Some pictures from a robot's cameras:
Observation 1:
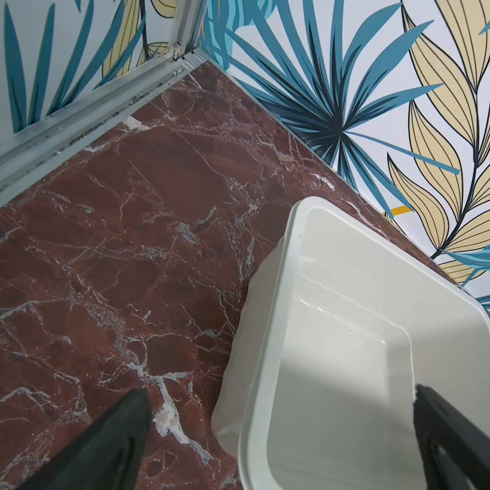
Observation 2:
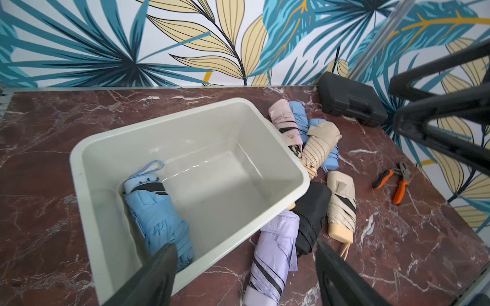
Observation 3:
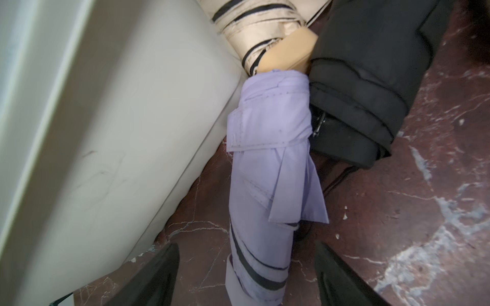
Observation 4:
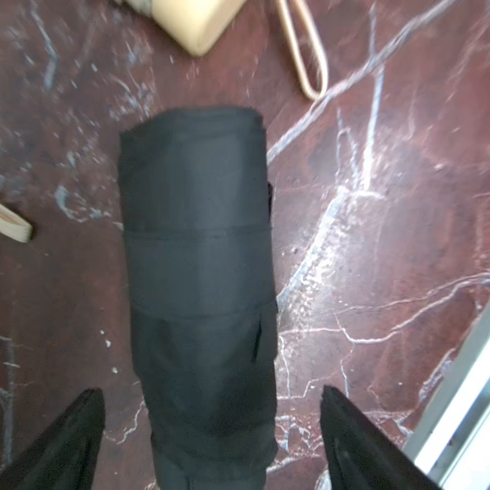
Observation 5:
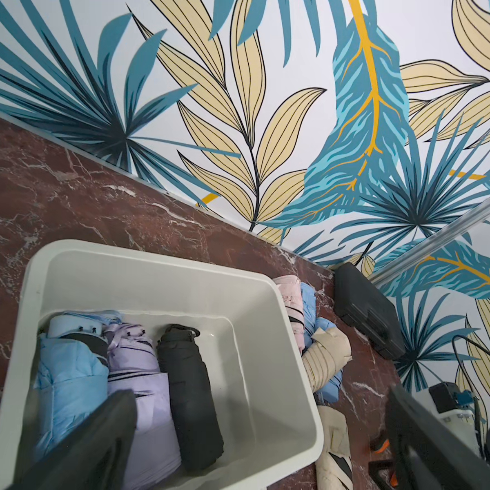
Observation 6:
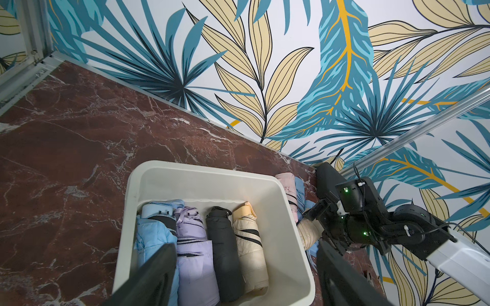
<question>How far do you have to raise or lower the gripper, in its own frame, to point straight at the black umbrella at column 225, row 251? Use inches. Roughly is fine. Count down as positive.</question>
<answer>9</answer>
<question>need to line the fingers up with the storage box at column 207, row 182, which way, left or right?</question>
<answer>left</answer>
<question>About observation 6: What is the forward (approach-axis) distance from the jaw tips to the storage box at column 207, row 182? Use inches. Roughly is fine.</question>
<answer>8</answer>
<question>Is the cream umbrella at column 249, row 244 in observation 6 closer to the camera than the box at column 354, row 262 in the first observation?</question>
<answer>no</answer>
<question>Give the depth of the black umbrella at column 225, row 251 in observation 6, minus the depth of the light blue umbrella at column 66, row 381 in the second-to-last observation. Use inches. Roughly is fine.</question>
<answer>3</answer>
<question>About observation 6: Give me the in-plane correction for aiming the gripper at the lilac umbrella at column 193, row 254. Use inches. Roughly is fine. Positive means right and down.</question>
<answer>-3, 8</answer>
